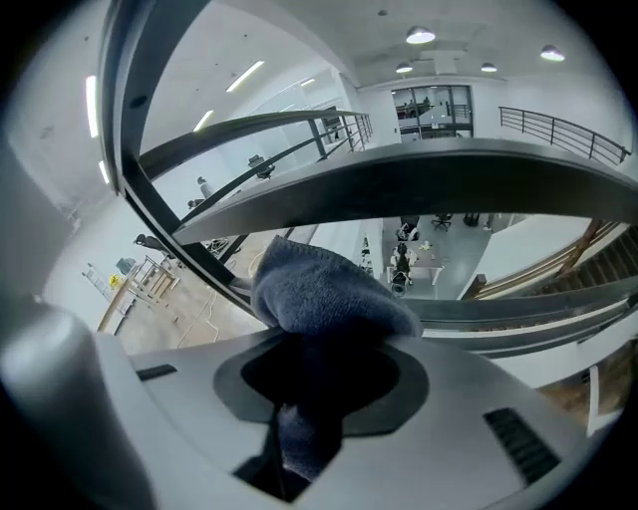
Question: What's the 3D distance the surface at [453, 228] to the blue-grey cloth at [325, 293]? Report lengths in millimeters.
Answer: approx. 6113 mm

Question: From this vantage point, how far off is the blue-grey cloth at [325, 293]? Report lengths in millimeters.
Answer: approx. 85 mm

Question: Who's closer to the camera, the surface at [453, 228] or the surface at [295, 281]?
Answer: the surface at [295, 281]

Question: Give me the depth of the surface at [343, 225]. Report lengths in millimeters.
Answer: approx. 1284 mm

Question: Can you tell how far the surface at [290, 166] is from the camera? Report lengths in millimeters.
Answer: approx. 4966 mm

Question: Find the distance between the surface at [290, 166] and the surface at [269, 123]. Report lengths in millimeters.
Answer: approx. 4999 mm

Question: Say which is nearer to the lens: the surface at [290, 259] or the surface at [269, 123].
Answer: the surface at [290, 259]

